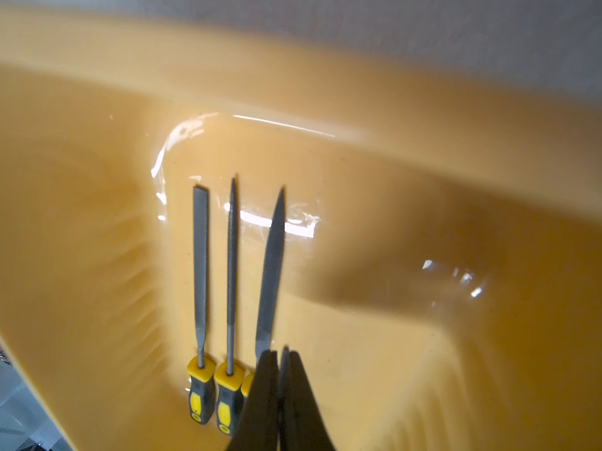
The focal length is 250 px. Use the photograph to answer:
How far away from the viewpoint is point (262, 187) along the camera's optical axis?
97 mm

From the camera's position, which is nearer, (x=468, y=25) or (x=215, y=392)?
(x=468, y=25)

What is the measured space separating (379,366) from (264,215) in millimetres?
83

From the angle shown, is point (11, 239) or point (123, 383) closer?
point (11, 239)

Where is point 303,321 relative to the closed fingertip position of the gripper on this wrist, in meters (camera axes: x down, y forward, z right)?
(-0.007, 0.026, 0.008)

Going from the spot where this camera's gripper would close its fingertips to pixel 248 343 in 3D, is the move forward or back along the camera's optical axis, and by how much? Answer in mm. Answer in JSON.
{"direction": "forward", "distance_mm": 45}

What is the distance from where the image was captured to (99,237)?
99mm

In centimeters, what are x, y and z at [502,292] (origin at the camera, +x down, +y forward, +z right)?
(2.0, 8.7, 6.4)

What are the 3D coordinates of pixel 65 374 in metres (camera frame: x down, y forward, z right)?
(0.060, 0.101, -0.102)

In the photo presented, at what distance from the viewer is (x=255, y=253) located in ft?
0.366

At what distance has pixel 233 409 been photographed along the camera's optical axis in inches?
6.14

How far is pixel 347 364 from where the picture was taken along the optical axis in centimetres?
12.5

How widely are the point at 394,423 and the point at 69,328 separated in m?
0.154

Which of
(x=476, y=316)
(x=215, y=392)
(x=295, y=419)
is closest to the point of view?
(x=295, y=419)

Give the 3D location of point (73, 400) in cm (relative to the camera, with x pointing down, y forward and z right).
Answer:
(7.6, 10.9, -10.6)

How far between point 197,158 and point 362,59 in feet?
0.218

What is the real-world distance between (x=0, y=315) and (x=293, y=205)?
103 mm

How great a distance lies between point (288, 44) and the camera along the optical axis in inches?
2.99

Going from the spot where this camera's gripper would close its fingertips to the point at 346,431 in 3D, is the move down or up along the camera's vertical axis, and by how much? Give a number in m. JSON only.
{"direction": "down", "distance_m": 0.060}

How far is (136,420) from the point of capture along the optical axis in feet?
0.489

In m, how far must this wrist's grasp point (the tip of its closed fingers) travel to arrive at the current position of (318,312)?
0.029

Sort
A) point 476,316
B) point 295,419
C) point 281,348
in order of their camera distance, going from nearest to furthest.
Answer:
point 295,419
point 476,316
point 281,348

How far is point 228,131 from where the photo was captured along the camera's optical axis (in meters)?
0.090

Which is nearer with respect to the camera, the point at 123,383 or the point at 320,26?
the point at 320,26

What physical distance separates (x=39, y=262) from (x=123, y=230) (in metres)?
0.031

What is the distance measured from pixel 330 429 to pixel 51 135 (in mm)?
185

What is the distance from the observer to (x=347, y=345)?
120 mm
